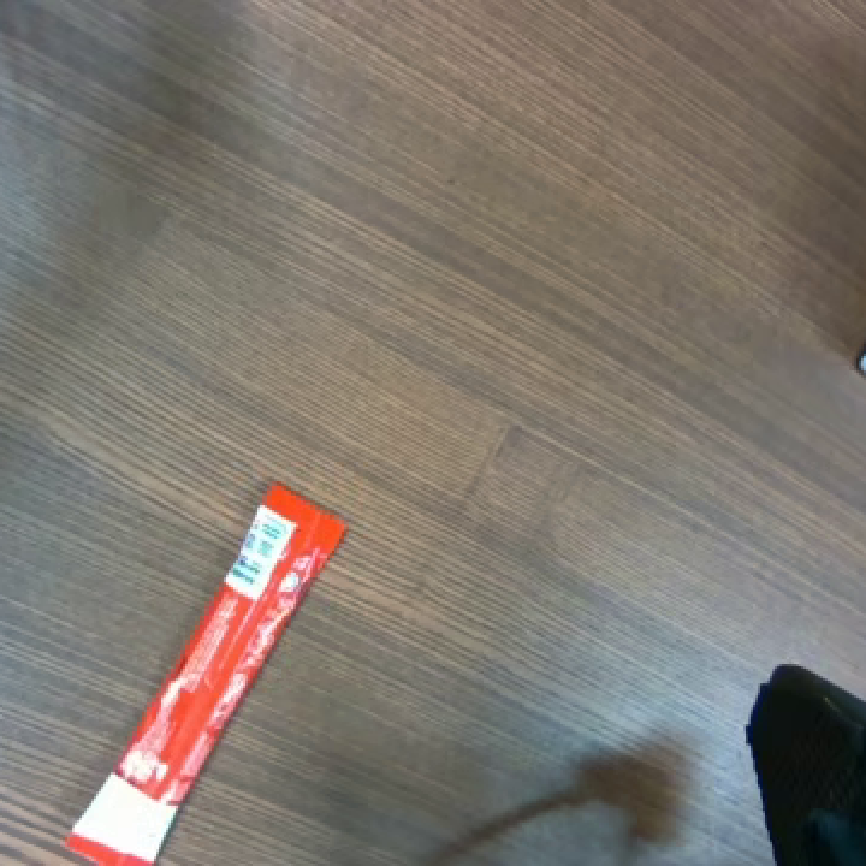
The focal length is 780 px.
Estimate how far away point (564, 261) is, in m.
0.34
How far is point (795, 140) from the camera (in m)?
0.36
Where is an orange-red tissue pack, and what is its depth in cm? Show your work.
Location: (297, 532)
Edge pixels: (177, 667), (237, 703)
Span in pixels = sqrt((237 - 177)^2 + (703 - 667)^2) = 70 px
True span: about 2.7 cm
Depth = focal length * true span / span in pixels = 780 * 2.7 / 70 = 30.1 cm
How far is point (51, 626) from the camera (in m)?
0.29
